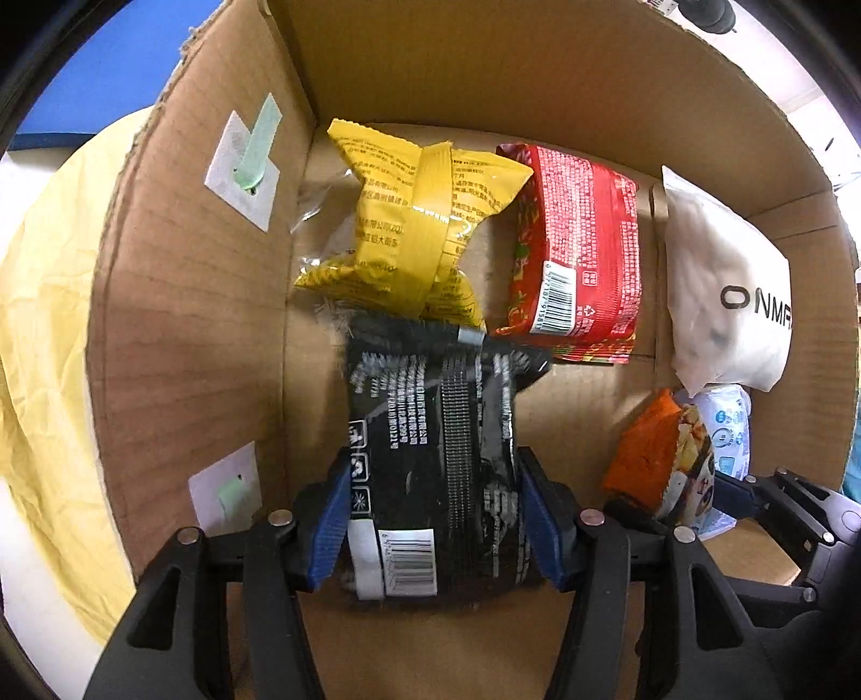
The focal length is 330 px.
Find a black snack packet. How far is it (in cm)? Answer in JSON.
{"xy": [437, 528], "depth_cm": 10.0}
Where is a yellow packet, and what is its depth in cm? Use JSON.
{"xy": [423, 200], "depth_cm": 9.3}
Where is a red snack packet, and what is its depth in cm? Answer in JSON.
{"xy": [575, 285], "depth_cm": 11.8}
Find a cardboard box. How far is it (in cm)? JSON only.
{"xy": [204, 356], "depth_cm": 8.6}
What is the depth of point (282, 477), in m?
0.142
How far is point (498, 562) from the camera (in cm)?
10.0
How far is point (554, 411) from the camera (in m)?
0.154
